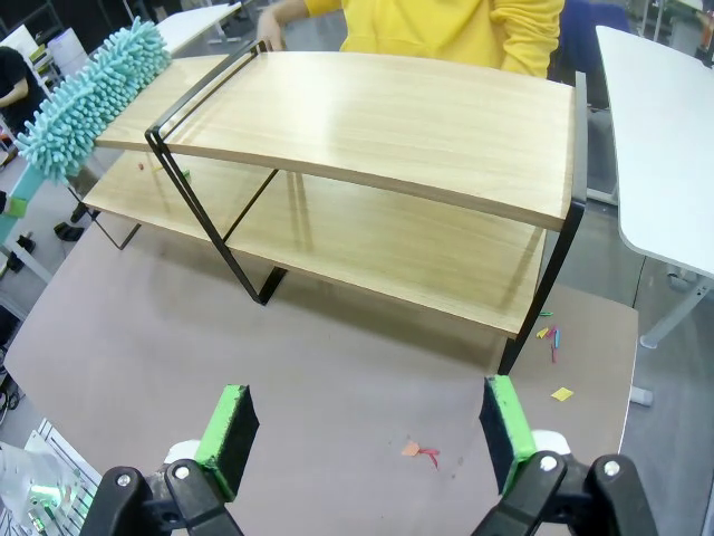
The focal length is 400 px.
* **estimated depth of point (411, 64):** 39.5 cm
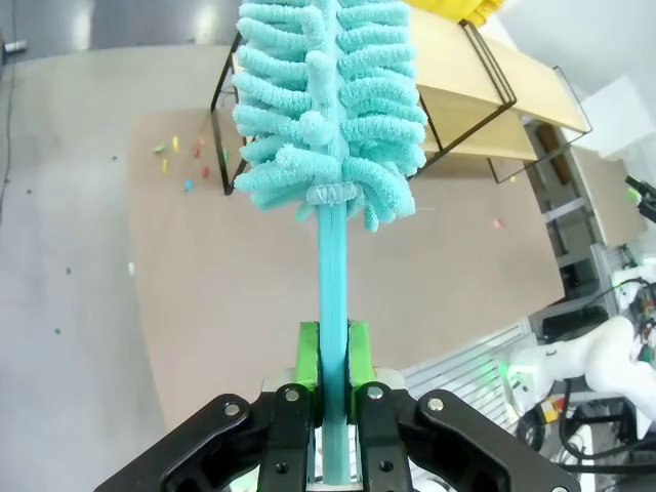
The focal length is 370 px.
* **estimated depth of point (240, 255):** 64.3 cm
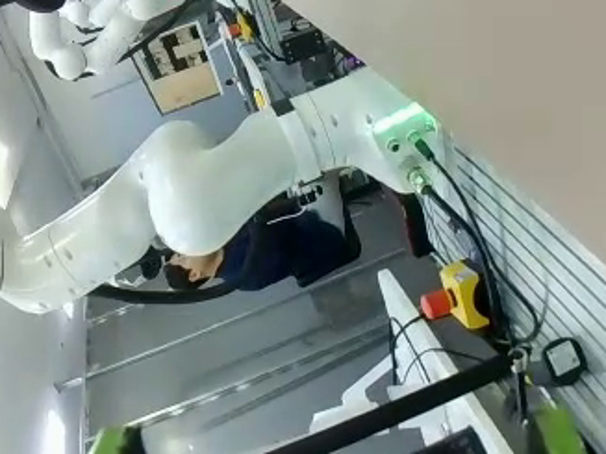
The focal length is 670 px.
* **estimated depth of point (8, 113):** 458.6 cm
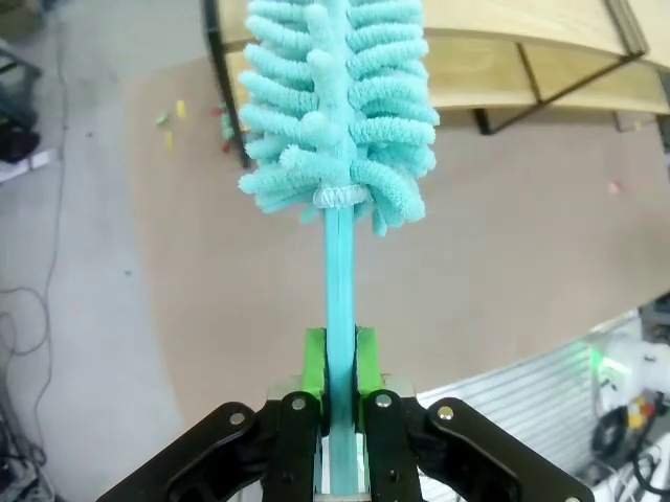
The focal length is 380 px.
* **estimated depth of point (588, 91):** 46.6 cm
